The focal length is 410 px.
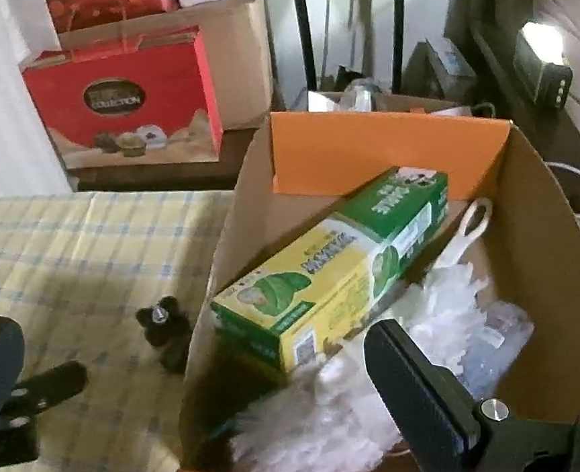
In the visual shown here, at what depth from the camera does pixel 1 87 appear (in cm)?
46.0

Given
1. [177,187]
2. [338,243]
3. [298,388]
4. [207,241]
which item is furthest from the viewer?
[177,187]

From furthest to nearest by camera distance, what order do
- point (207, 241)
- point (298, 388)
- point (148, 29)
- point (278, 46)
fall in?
point (278, 46) > point (148, 29) > point (207, 241) > point (298, 388)

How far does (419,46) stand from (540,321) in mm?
942

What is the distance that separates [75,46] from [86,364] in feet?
1.930

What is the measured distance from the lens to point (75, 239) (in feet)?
1.252

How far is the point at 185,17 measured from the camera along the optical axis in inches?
24.05

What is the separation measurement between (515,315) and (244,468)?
0.686 ft

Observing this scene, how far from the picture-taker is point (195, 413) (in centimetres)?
20.0

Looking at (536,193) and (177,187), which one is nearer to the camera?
(536,193)

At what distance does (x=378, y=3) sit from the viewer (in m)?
0.927

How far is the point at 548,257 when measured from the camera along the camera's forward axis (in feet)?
0.939

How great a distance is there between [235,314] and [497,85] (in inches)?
28.16

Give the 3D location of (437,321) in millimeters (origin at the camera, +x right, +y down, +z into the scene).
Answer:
(89, 50, 231)

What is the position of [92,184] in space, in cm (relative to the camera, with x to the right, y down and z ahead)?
(-37.5, -9.6, 72.4)

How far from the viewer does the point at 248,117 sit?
77.8 centimetres

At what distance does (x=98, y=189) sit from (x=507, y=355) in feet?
2.352

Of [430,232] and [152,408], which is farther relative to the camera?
[430,232]

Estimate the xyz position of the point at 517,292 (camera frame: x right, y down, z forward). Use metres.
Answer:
(0.202, 0.051, 0.321)

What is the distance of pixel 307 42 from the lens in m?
0.838

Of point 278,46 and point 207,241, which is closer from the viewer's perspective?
point 207,241

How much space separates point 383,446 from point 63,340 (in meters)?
0.267

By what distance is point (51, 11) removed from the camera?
1.832 ft
